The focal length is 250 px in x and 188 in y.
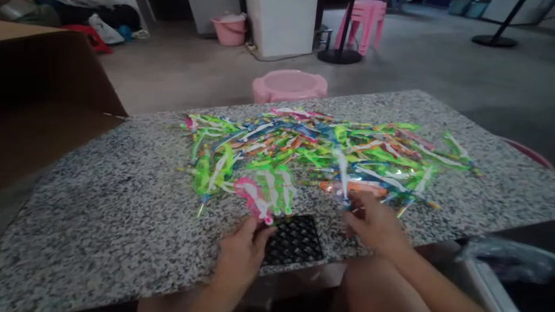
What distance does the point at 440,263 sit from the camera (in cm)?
67.5

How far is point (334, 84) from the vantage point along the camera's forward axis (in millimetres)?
1967

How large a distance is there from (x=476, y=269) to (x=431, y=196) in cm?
20.6

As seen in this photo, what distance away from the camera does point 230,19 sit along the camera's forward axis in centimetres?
233.9

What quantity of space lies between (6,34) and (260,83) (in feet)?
2.48

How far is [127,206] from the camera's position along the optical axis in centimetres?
52.9

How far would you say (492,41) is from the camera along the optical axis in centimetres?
275.4

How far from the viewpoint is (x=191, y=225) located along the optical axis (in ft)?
1.62

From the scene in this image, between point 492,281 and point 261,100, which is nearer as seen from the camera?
point 492,281

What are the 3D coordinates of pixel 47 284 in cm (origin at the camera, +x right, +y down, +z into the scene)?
(-34.7, 25.3, 42.7)

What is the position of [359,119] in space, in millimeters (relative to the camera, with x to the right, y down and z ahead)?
(248, -152, 752)

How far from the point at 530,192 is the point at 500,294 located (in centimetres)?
27.1

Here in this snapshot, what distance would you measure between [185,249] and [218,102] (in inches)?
55.48

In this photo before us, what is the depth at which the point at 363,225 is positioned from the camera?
0.39 meters

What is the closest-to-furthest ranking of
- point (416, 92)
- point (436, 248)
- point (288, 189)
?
point (288, 189), point (436, 248), point (416, 92)

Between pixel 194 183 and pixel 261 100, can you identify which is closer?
pixel 194 183

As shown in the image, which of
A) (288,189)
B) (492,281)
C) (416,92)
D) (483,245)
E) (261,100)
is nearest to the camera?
(288,189)

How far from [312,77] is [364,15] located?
1697 millimetres

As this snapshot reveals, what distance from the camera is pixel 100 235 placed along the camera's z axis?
486 mm

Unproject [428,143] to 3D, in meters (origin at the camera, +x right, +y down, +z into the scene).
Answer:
(0.392, -0.047, 0.654)

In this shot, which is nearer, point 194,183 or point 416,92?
point 194,183

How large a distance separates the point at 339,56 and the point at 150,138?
2.20 meters

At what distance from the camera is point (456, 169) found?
0.59 metres
